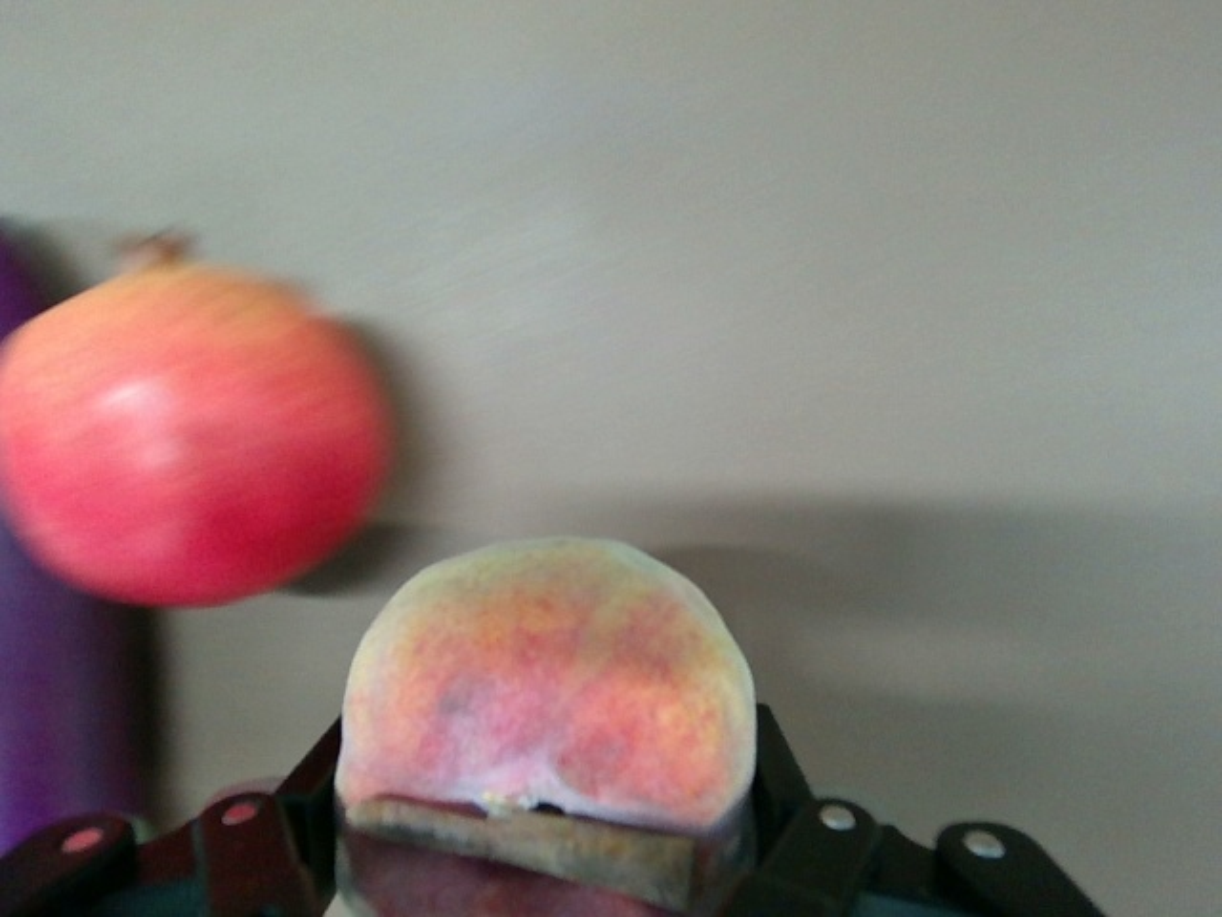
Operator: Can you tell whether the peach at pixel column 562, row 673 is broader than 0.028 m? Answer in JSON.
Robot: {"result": true}
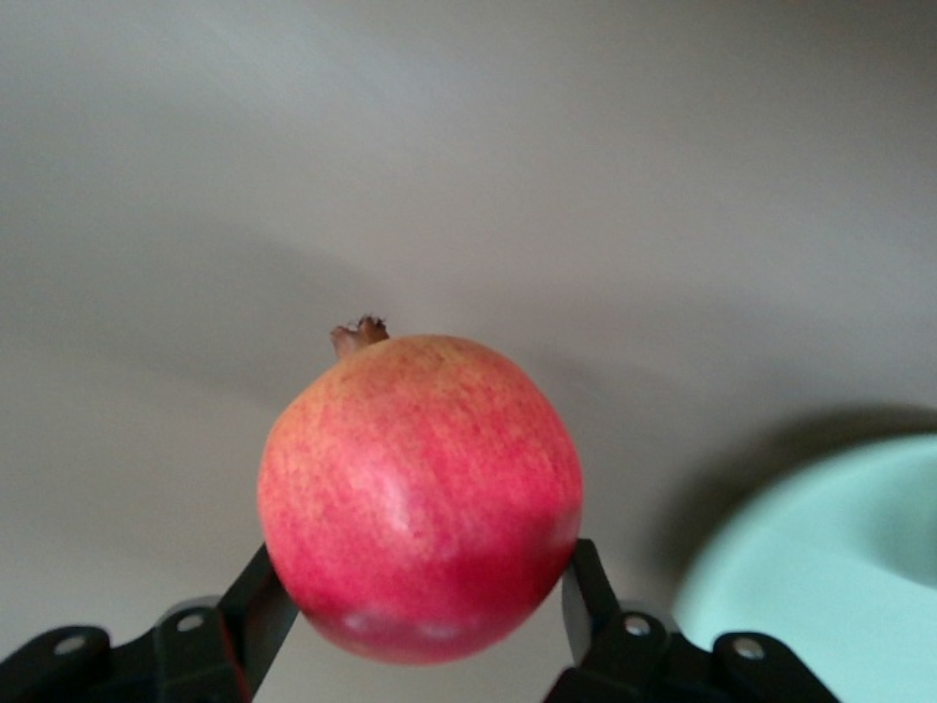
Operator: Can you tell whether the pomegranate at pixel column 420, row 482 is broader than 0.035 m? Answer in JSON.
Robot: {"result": true}
